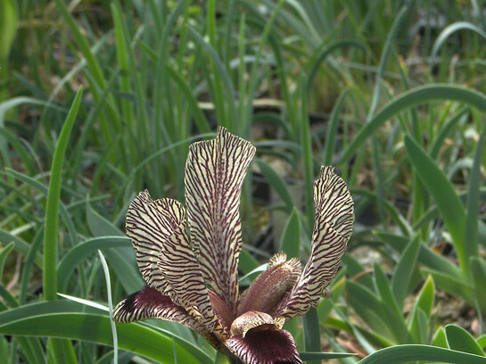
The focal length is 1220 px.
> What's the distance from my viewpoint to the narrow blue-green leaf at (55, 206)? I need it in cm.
Approximately 39.7 centimeters.
